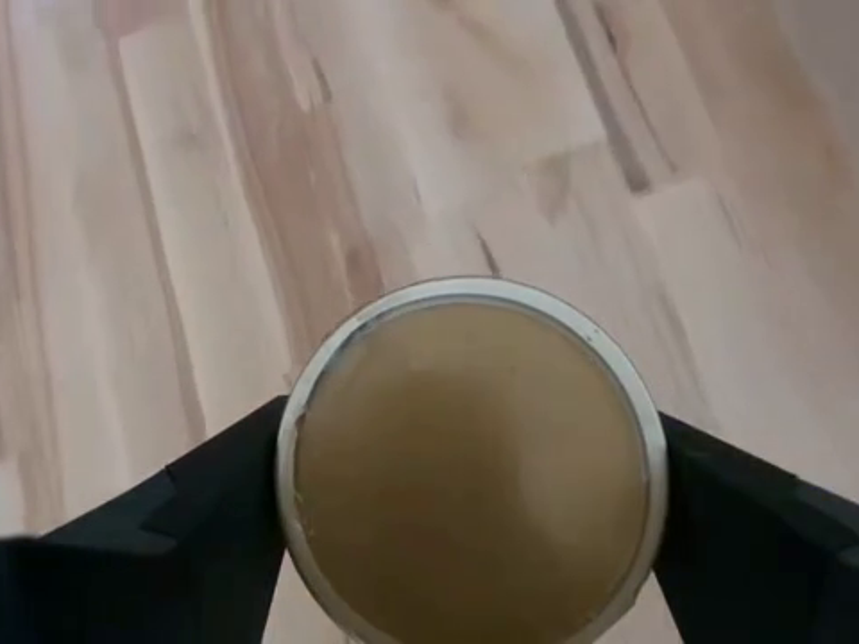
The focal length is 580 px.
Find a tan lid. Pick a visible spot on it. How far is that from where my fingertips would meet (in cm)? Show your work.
Where the fingertips would meet: at (465, 425), depth ≈ 10.9 cm
Tan lid: at (471, 467), depth ≈ 8.4 cm
Ahead = object depth - fingertip depth = 8.4 - 10.9 = -2.5 cm
Right of the fingertips ≈ -0.2 cm
Down from the fingertips ≈ 0.2 cm
Straight-line distance = sqrt(ahead^2 + right^2 + down^2) = sqrt((-2.5)^2 + (-0.2)^2 + 0.2^2) = 2.5 cm
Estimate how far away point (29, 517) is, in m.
0.288
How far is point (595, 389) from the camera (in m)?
0.086
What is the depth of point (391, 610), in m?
0.080
